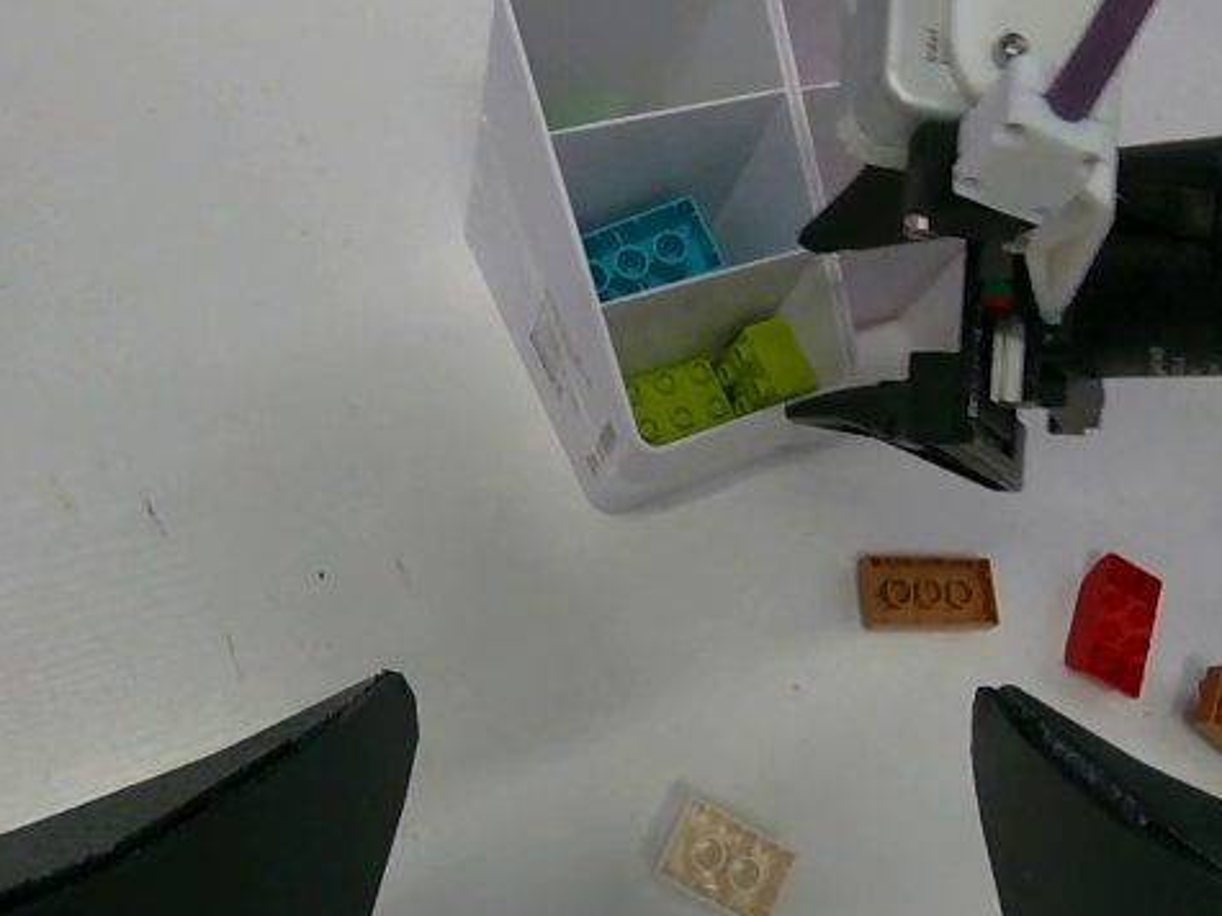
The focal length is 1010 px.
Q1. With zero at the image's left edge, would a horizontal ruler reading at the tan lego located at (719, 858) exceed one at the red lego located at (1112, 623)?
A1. no

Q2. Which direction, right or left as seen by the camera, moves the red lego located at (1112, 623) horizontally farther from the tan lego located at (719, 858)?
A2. right

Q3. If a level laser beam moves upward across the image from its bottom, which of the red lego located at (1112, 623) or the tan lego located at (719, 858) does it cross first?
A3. the tan lego

